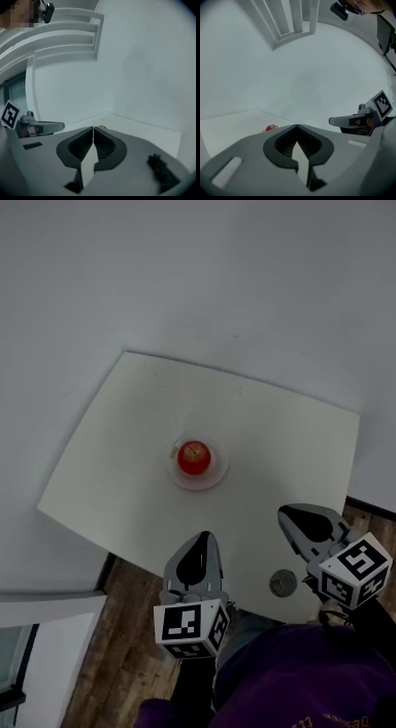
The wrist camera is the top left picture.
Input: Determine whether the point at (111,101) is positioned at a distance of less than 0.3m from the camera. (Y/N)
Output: N.
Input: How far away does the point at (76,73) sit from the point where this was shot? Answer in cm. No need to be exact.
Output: 71cm.
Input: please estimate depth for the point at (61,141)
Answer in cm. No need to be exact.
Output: 5cm.
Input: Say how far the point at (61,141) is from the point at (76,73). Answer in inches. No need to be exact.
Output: 31in.
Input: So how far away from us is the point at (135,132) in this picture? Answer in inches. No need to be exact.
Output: 13in.
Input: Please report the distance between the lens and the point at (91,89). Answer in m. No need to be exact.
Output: 0.78m.
